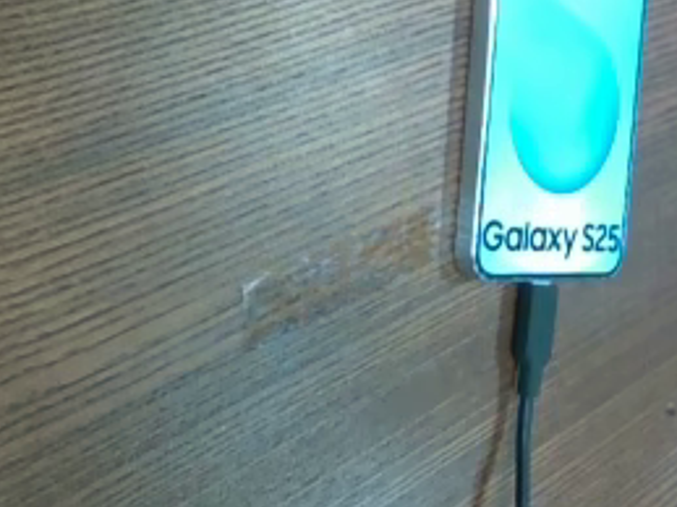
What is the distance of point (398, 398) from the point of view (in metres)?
0.241

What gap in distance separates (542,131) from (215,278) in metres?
0.111

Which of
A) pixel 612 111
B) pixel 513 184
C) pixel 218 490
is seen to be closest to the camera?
pixel 218 490

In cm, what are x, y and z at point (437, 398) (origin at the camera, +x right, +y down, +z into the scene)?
(2.7, 4.1, 25.2)

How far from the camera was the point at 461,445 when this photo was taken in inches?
10.27

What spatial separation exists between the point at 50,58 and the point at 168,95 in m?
0.029

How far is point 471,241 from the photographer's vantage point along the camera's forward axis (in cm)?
24.7

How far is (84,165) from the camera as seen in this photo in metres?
0.170

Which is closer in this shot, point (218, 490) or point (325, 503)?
point (218, 490)

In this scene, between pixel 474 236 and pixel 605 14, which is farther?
pixel 605 14

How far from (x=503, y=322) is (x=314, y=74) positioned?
0.101m

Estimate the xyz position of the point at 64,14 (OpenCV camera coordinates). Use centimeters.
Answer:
(-5.5, -4.9, 16.4)

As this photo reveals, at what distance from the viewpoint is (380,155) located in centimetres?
22.8

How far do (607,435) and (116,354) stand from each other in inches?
7.64

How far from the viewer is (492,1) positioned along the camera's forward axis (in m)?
0.242

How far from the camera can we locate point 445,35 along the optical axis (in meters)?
0.240

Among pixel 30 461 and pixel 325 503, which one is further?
pixel 325 503

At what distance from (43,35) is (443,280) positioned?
0.133 m

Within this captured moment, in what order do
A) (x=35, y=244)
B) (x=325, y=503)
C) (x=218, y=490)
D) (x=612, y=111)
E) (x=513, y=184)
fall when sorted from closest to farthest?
(x=35, y=244)
(x=218, y=490)
(x=325, y=503)
(x=513, y=184)
(x=612, y=111)

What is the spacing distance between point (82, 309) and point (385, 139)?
0.311 feet

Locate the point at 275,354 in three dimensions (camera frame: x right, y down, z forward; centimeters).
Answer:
(-1.6, 2.5, 21.0)

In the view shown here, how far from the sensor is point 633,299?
314 mm

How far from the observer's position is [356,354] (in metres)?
0.229
